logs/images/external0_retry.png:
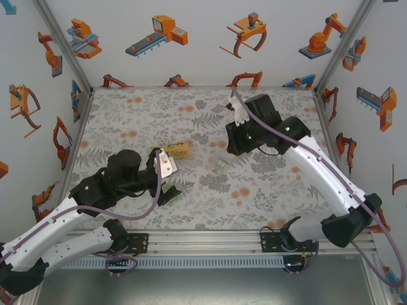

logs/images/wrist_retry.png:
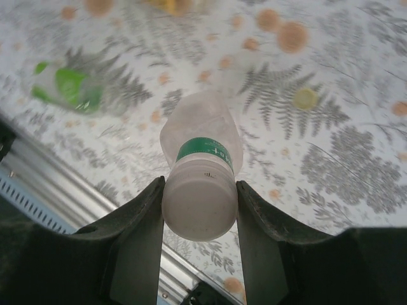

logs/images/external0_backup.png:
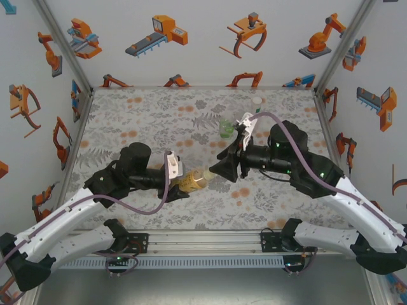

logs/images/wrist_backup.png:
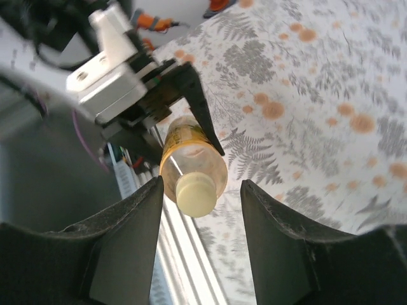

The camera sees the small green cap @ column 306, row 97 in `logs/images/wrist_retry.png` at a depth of 35.1cm.
